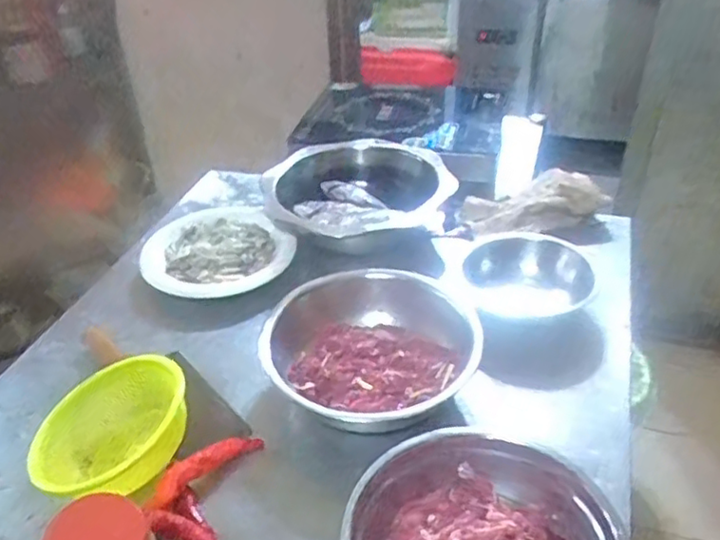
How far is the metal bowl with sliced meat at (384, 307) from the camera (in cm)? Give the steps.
Edges: (258, 351), (483, 351)
Actual size ~ 27.4 cm
Size in pixels = 483 - 258 = 225 px
Focal length ~ 660 px
Depth = focal length * actual size / size in pixels = 660 * 27.4 / 225 = 80.4 cm
